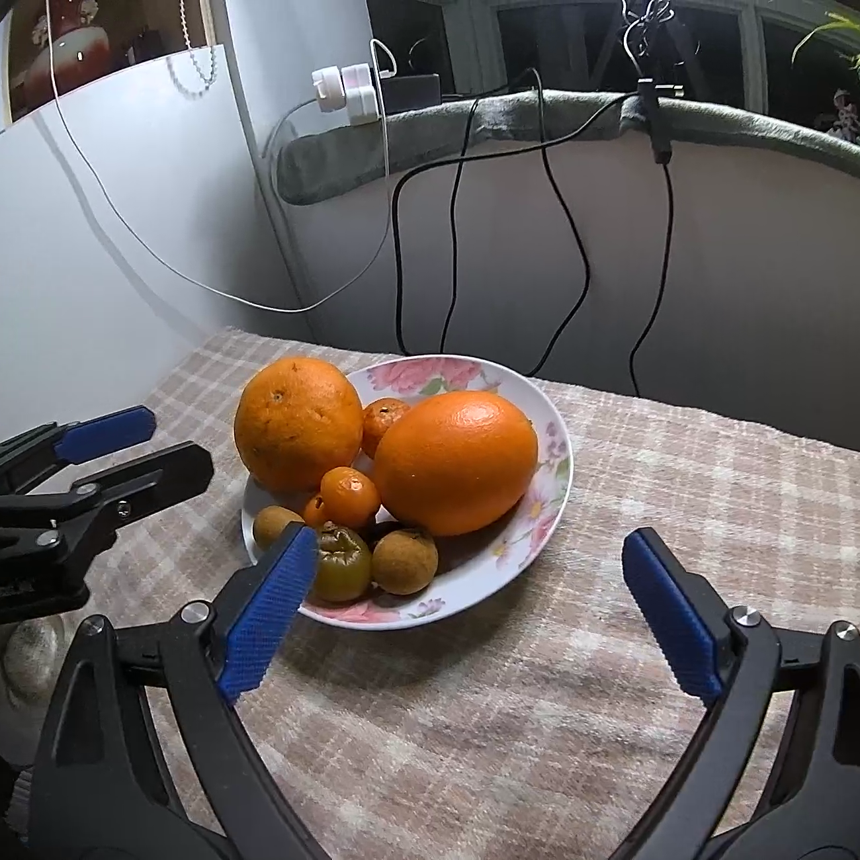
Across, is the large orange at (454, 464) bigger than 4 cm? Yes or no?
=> yes
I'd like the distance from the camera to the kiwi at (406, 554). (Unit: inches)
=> The camera is 6.0 in from the kiwi at (406, 554).
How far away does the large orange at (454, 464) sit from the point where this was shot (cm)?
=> Maybe 16.0 cm.
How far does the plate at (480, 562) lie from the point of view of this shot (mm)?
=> 168 mm from the camera.
